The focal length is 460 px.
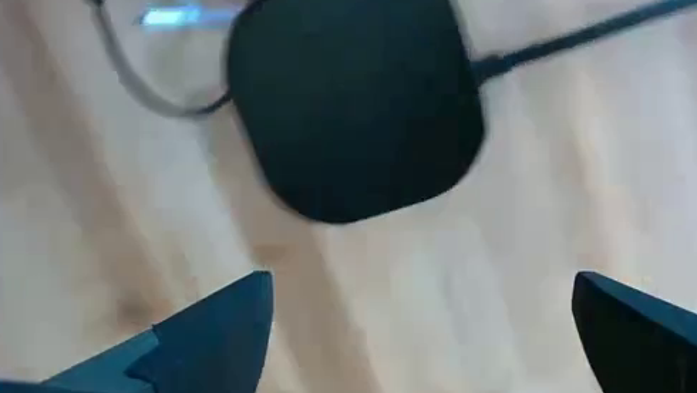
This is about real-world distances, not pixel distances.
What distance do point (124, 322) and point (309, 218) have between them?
128 mm

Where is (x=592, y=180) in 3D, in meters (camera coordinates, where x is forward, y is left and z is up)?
(0.251, -0.138, 0.009)

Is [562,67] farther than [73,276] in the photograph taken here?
No

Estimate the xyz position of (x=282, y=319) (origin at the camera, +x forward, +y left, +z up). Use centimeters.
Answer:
(27.6, 3.9, -7.3)

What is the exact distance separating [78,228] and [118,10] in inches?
4.79

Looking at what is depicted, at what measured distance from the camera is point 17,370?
29.2cm

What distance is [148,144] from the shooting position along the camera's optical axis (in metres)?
0.266

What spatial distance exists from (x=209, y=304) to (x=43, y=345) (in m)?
0.263

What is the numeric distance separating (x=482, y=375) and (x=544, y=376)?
38mm

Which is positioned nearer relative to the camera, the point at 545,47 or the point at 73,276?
the point at 545,47

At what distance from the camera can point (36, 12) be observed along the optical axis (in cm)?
26.0

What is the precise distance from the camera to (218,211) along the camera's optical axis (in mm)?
269

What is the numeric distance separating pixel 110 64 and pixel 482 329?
0.256 metres

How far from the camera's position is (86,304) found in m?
0.282

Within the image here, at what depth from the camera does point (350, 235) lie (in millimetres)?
265

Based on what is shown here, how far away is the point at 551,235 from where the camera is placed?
0.257m

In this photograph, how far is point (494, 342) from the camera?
269 mm

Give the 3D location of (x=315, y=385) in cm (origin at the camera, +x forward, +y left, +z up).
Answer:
(28.0, 2.0, -11.5)

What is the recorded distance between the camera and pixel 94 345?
0.938 ft

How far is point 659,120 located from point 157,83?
0.907 ft
